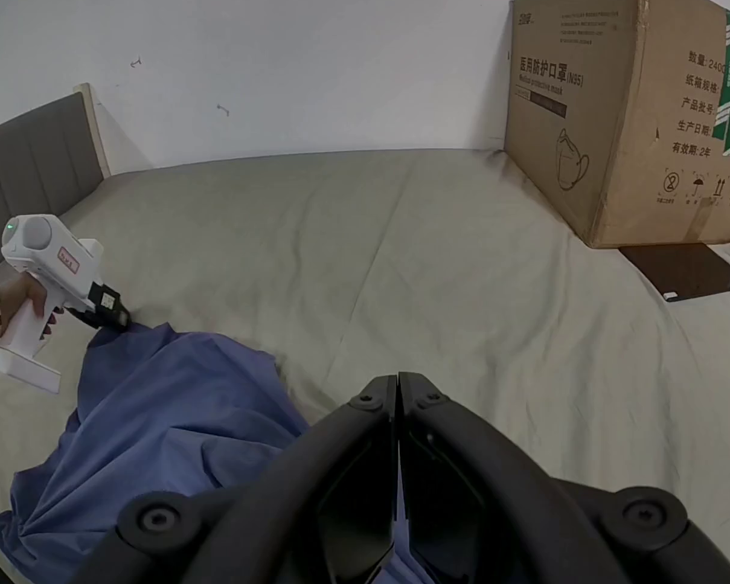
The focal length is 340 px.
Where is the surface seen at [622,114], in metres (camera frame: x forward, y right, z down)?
(0.383, 0.404, -0.265)

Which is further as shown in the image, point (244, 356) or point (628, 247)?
point (628, 247)

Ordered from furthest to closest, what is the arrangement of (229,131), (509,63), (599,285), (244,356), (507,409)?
1. (229,131)
2. (509,63)
3. (599,285)
4. (244,356)
5. (507,409)

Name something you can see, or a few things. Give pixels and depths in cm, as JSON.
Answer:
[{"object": "creased pale green sheet", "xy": [453, 264], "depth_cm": 53.0}, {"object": "dark flat board", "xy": [685, 269], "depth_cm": 45.1}, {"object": "large cardboard box", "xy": [642, 102], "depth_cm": 35.5}]

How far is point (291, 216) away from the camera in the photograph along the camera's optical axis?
68.5cm

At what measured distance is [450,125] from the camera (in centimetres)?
96.9

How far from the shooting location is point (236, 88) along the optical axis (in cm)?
91.6

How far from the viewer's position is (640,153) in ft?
1.339

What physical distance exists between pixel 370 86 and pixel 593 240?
768 mm

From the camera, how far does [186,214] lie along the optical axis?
73.4 centimetres

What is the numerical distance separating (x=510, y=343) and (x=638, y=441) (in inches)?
7.73

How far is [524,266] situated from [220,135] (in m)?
1.028

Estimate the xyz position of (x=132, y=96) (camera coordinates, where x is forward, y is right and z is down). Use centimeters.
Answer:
(91.9, -86.8, -64.3)

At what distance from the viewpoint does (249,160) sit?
1.008 meters

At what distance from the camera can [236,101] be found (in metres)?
0.943

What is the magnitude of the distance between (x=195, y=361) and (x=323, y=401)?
0.170 m

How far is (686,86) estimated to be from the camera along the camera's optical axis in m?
0.313

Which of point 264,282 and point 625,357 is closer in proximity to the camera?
point 625,357
